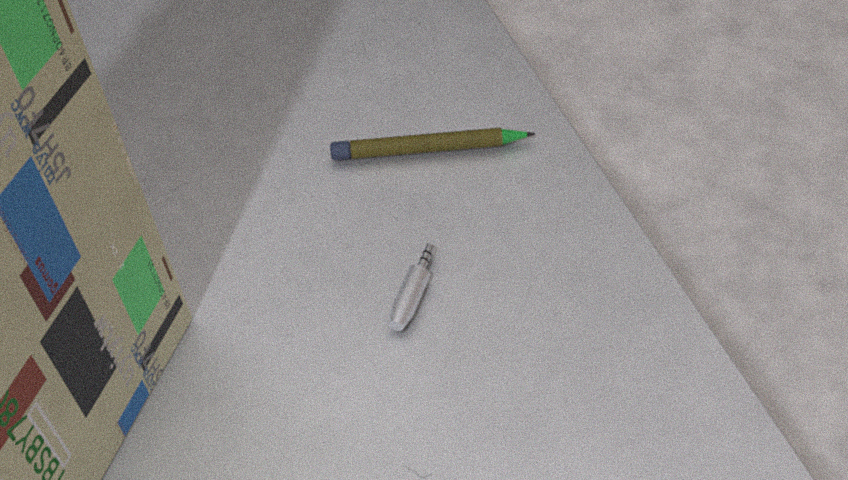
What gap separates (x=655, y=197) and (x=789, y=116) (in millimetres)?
243

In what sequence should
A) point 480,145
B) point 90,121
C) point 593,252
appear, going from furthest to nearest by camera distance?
1. point 480,145
2. point 593,252
3. point 90,121

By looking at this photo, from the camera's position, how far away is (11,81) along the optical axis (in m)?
0.246

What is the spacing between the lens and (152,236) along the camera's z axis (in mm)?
327

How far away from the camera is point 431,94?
0.444 meters

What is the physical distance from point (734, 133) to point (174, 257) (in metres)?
1.061

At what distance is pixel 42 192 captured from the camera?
266mm

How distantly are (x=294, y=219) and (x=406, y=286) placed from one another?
6.4 cm

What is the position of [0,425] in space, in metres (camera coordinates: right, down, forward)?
(-0.115, 0.050, 0.268)

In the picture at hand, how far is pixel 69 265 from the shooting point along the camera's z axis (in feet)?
0.934

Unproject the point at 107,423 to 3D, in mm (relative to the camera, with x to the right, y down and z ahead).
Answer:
(-103, 60, 322)

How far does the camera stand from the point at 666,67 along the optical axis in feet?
4.605

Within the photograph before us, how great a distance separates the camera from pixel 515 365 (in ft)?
1.133

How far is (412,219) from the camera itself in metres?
0.394

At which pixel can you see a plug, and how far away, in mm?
[410,291], 359 mm

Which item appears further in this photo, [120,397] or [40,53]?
[120,397]

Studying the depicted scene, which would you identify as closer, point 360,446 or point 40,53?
point 40,53

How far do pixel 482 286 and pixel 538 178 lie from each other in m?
0.061
